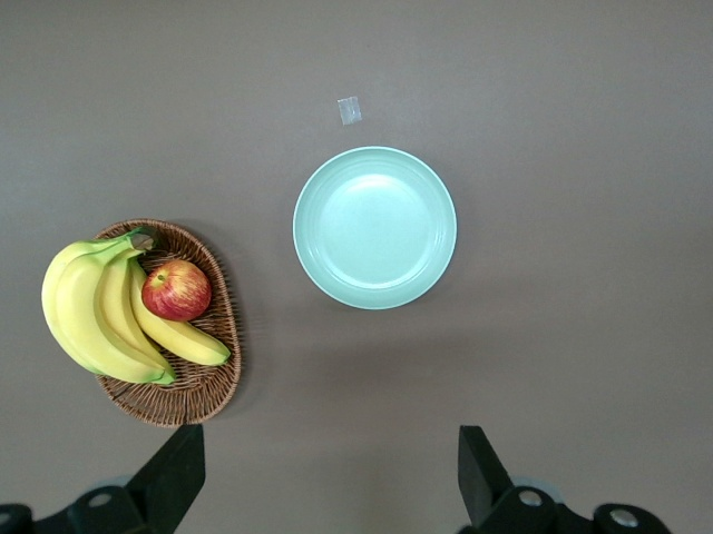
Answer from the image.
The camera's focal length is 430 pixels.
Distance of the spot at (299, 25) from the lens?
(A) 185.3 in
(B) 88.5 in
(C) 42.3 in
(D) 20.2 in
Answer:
D
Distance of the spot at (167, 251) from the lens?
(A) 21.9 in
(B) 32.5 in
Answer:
A
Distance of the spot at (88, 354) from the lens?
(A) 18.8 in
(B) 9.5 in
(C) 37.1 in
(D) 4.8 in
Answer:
A
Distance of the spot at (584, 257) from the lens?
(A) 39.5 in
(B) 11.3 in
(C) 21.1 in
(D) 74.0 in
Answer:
C
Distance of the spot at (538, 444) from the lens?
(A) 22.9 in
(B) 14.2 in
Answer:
A
